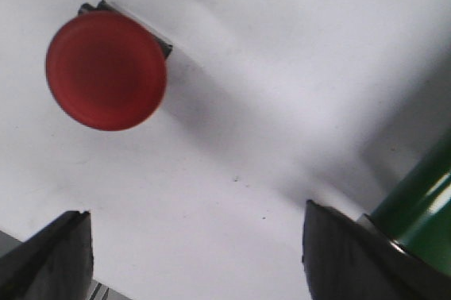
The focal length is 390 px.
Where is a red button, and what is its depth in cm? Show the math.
Pixel: (106, 69)
Edge pixels: (46, 70), (166, 70)
Size in pixels = 166 - 46 = 120 px
Real size: about 3.8 cm
Depth = focal length * real size / size in pixels = 390 * 3.8 / 120 = 12.3 cm
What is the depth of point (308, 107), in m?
0.214
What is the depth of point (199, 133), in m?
0.214
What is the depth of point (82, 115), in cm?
12.8
